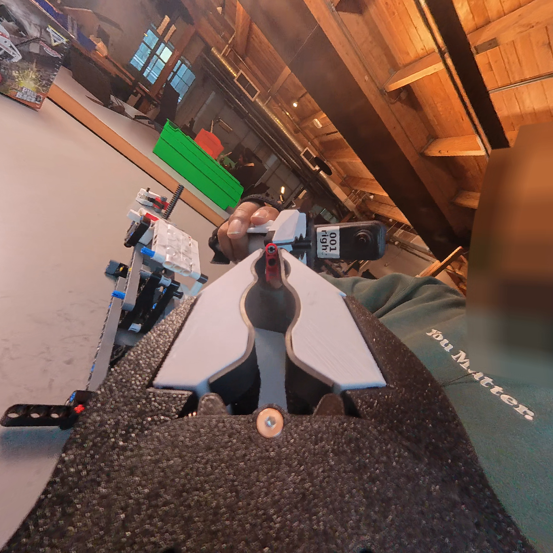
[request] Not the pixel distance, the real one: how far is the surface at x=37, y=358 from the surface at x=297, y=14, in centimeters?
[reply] 461.9
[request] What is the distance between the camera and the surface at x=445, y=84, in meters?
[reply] 2.962
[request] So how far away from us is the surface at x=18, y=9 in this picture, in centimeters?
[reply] 32.7
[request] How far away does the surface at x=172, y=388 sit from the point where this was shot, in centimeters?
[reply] 6.3
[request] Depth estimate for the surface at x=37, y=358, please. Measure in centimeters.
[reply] 14.4
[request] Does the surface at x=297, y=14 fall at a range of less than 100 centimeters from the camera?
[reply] no
